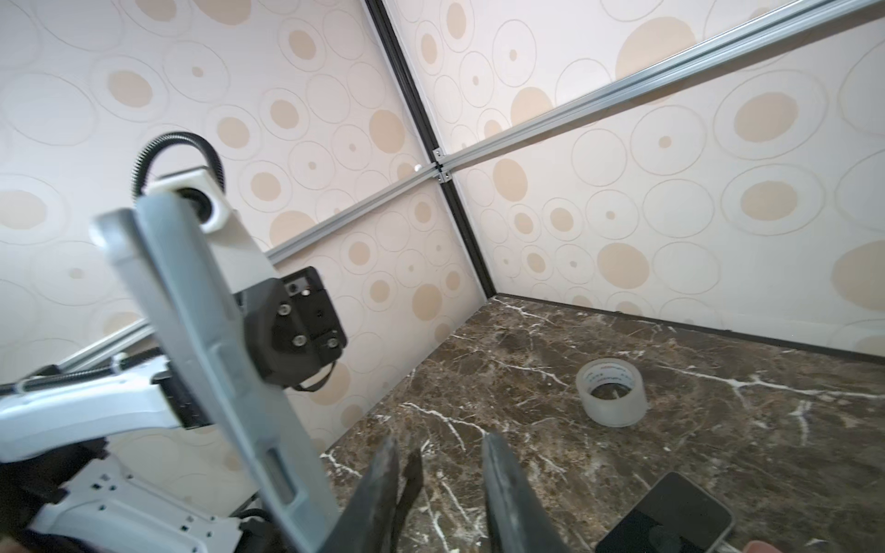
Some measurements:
To bring the tool in line with the bare dark phone, nudge it right.
In the gripper's frame, the bare dark phone sits relative to its pointing line, up or down, at 31.1 centimetres down.
To be level with the bare dark phone, the gripper must still advance 13.3 centimetres.
